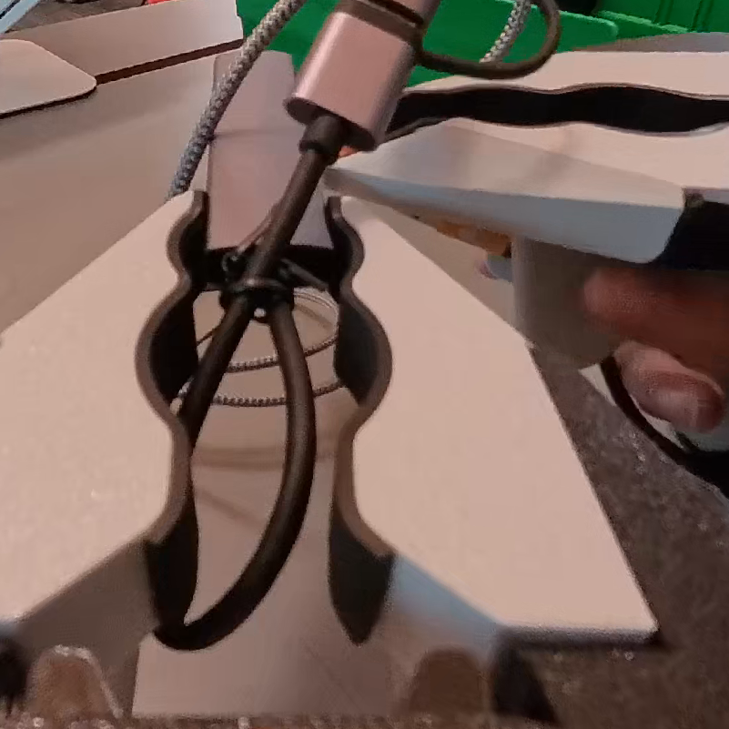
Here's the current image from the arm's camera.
Question: What's the distance to the flat grey hub @ (252, 153) from the camera position? Round it.
Answer: roughly 0.14 m

Question: How far does the surface at (106, 75) lie from the point of view of this shot? Round it.
Answer: roughly 0.51 m

Question: Give me the depth of the surface at (211, 555). Round it.
Answer: roughly 0.21 m

Question: Tell me how far into the scene the surface at (684, 561) sits, measured from the camera. Round it.
Answer: roughly 0.08 m

